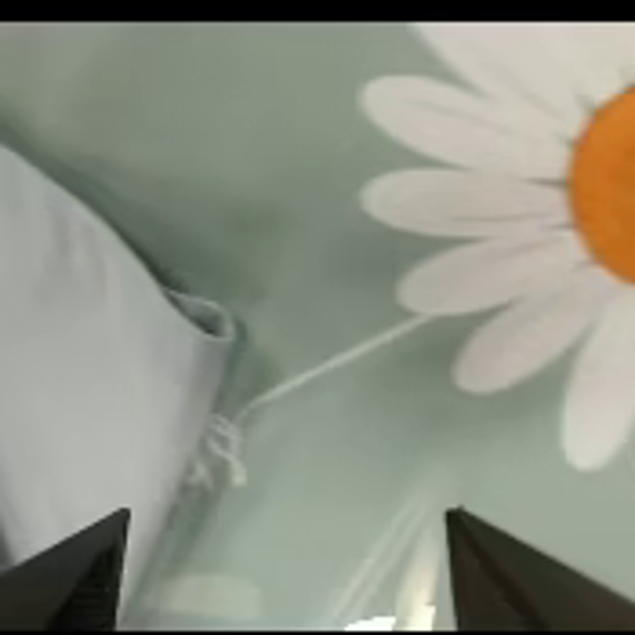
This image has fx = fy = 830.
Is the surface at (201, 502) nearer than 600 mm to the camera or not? Yes.
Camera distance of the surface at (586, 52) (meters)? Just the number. 0.16
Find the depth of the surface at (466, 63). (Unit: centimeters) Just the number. 17
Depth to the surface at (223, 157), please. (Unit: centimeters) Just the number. 20
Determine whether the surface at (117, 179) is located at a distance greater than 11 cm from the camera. Yes.
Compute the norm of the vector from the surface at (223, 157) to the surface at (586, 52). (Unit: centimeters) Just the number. 8
